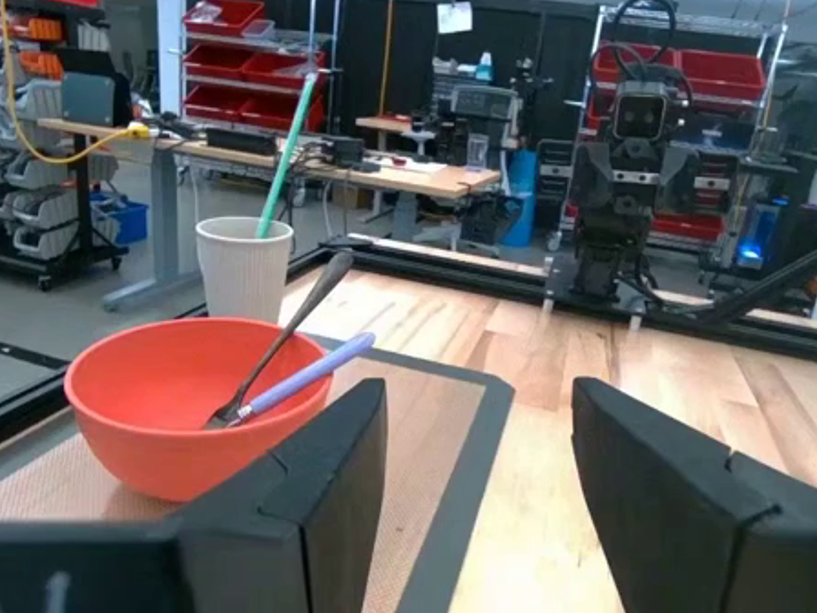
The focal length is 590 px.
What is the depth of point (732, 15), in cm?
377.0
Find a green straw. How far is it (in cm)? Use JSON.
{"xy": [265, 228], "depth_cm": 54.0}
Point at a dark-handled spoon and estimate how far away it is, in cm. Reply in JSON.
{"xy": [338, 267], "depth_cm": 43.8}
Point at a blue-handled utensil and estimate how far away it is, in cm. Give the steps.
Position in the image: (358, 345)
Opposite edges: (229, 423), (372, 336)
Span in the image = √((372 − 229)² + (423 − 336)²) = 167 px
Real span ≈ 10.3 cm
Distance = focal length × real span ÷ span in the image = 590 × 10.3 ÷ 167 = 36.4 cm
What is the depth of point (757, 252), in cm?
379.4
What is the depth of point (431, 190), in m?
1.980
